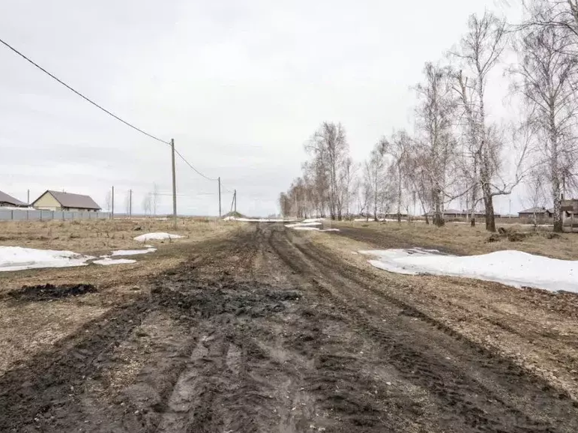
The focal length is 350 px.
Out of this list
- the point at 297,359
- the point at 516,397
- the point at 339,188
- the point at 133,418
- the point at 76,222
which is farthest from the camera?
the point at 339,188

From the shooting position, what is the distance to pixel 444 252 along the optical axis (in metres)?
14.3

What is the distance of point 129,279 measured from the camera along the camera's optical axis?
26.9ft

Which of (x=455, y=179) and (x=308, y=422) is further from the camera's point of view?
(x=455, y=179)

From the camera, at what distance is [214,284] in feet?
25.6

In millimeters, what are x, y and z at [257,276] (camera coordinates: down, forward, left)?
(1554, 8983, 834)

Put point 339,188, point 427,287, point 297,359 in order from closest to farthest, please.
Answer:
1. point 297,359
2. point 427,287
3. point 339,188

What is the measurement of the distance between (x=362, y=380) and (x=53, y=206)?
292 ft

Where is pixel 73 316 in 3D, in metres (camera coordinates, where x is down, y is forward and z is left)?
(1.55, 5.19, 3.35)

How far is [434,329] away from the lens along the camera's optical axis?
16.1 feet

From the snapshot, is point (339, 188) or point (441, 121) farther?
point (339, 188)

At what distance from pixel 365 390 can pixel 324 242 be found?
15.3 metres

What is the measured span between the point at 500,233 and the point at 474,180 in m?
5.20

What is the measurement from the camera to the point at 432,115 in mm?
26279

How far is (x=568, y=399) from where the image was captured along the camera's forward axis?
3153 millimetres

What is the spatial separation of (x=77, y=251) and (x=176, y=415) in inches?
536

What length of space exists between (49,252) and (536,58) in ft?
75.8

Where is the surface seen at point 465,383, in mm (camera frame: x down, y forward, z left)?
(1565, 3328, -1642)

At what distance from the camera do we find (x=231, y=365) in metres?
3.64

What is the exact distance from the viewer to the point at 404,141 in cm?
3447

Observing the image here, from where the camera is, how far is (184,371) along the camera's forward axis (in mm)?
3432

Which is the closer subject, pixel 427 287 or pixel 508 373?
pixel 508 373

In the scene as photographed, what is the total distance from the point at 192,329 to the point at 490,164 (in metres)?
22.7
